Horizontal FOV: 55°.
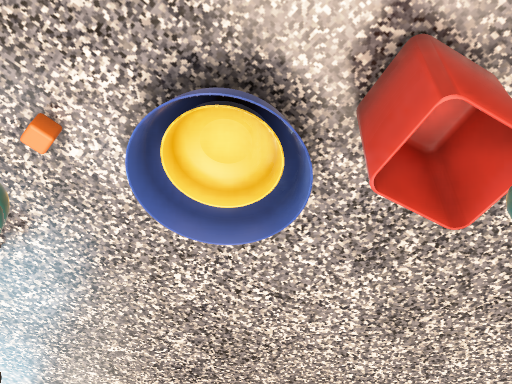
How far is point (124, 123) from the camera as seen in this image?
1.669 ft

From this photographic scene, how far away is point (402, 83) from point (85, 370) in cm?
69.6

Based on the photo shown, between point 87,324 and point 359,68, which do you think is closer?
point 359,68

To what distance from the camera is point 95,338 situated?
75.5cm

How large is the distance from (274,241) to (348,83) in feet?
0.730

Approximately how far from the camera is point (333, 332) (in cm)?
70.5

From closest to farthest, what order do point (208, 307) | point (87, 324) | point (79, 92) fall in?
point (79, 92)
point (208, 307)
point (87, 324)

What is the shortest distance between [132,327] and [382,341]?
0.369 metres

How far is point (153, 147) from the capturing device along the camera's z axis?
49.8 centimetres

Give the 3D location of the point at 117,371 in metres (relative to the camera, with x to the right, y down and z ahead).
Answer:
(-0.230, 0.297, 0.810)

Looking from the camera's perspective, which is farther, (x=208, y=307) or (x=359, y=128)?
(x=208, y=307)

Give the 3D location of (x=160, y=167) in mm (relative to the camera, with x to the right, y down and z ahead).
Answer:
(-101, -26, 515)

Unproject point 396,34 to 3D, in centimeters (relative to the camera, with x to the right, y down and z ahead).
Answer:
(12.4, -13.9, 43.2)

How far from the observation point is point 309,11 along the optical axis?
42.5cm

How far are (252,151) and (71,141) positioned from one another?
7.78 inches

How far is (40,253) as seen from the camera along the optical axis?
642 mm

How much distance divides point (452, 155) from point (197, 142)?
25.0 centimetres

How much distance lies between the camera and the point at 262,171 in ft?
1.661

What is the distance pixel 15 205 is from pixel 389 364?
0.574 metres

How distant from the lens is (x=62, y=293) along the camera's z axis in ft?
2.268

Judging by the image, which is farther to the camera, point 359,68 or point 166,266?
point 166,266

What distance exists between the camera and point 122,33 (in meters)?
0.448

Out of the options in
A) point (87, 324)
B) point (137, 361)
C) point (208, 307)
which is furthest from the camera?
point (137, 361)
